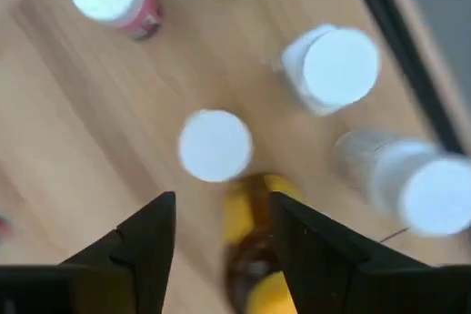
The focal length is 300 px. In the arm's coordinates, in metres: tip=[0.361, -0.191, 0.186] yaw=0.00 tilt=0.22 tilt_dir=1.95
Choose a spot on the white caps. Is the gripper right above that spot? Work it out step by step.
White caps: pixel (215, 146)
Spot straight below the gripper: (225, 163)
Gap right in the picture ≈ -0.006 m
Gap up in the picture ≈ 0.010 m
Picture right, in the arm's axes = (cos(yaw), sin(yaw)) = (cos(0.00), sin(0.00)) = (1.000, 0.000)
Picture up, in the arm's axes = (-sin(yaw), cos(yaw)) = (0.000, 1.000)
Move = gap right × picture right + gap up × picture up = -0.006 × (1.000, 0.000) + 0.010 × (0.000, 1.000) = (-0.006, 0.010) m
Goal = tip + move = (0.361, -0.191) + (-0.006, 0.010) = (0.355, -0.181) m
Distance to move = √((-0.006)² + 0.010²) = 0.012 m
Lined up (within 0.02 m)? 0.012 < 0.02, so yes
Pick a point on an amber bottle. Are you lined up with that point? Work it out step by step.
Amber bottle: pixel (255, 246)
Spot straight below the gripper: (225, 163)
Gap right in the picture ≈ 0.016 m
Gap up in the picture ≈ -0.037 m
Picture right, in the arm's axes = (cos(yaw), sin(yaw)) = (cos(0.00), sin(0.00)) = (1.000, 0.000)
Picture up, in the arm's axes = (-sin(yaw), cos(yaw)) = (0.000, 1.000)
Move = gap right × picture right + gap up × picture up = 0.016 × (1.000, 0.000) + (-0.037) × (0.000, 1.000) = (0.016, -0.037) m
Goal = tip + move = (0.361, -0.191) + (0.016, -0.037) = (0.377, -0.228) m
Distance to move = √(0.016² + (-0.037)²) = 0.040 m
Lined up (within 0.02 m)? 0.040 ≥ 0.02, so no
